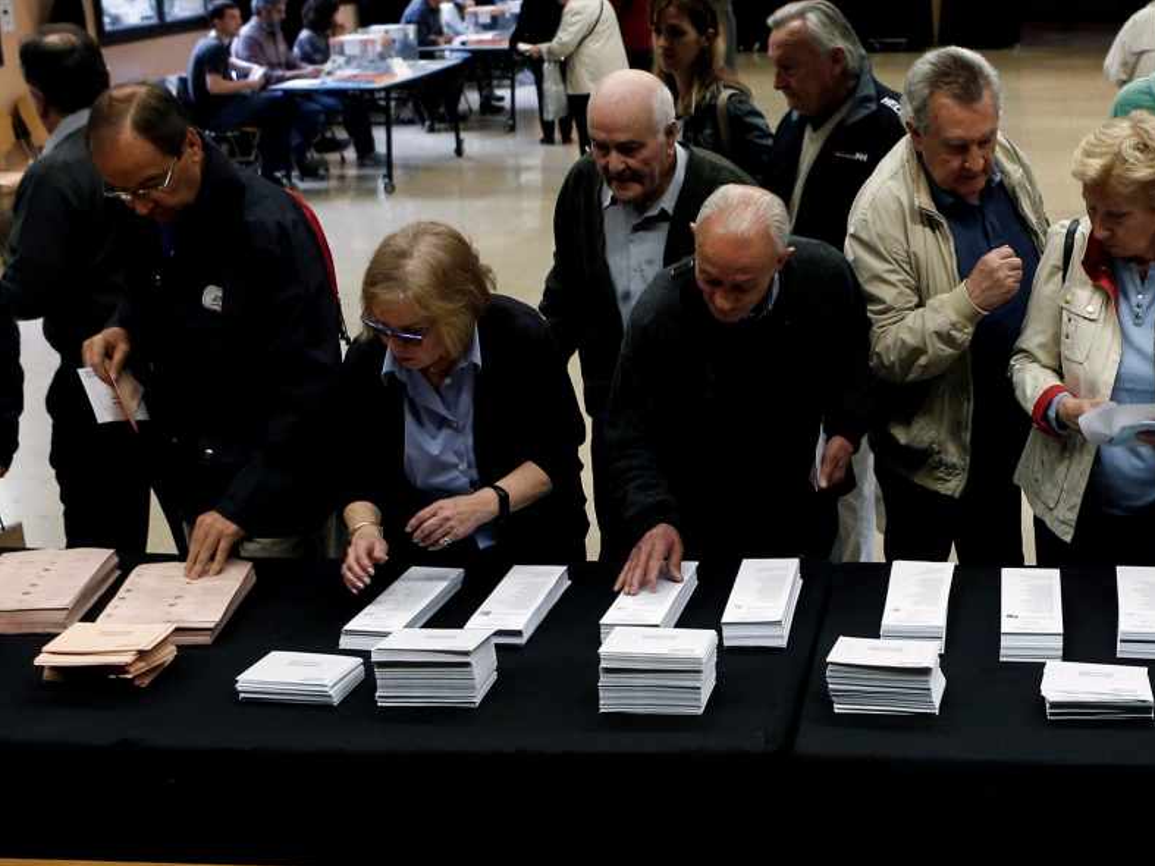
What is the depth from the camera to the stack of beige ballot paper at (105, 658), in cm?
221.9
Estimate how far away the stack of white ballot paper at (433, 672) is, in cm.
214.1
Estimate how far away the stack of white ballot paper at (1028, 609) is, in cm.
230.1
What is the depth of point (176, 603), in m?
2.453
